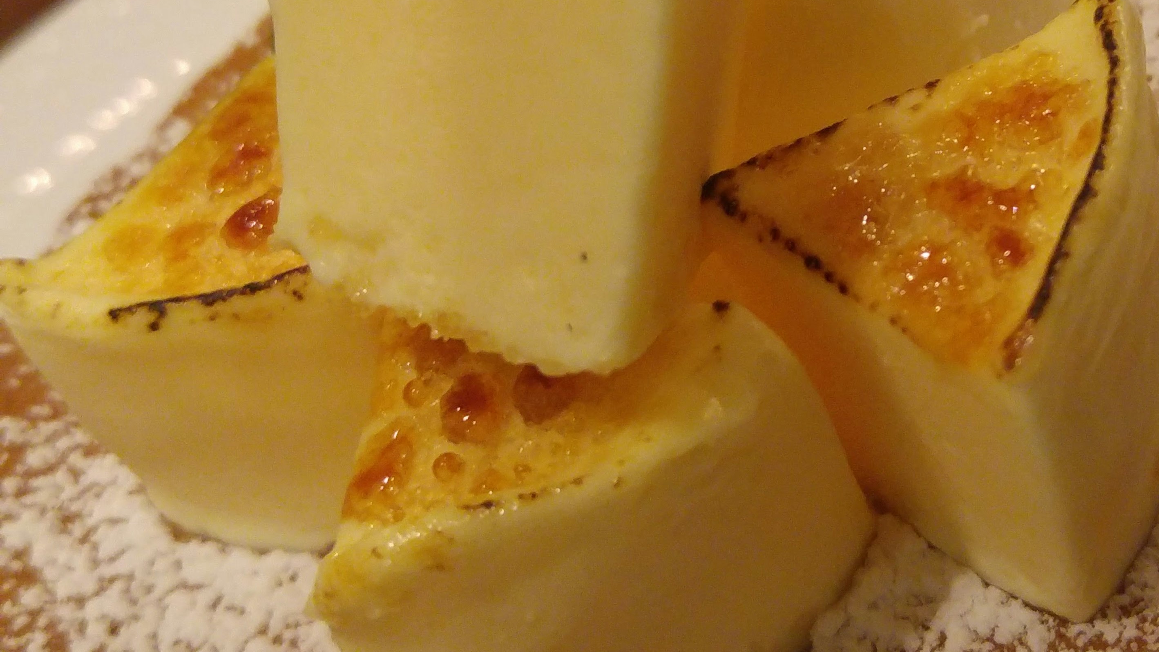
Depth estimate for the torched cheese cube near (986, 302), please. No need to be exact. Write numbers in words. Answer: Seventeen centimetres.
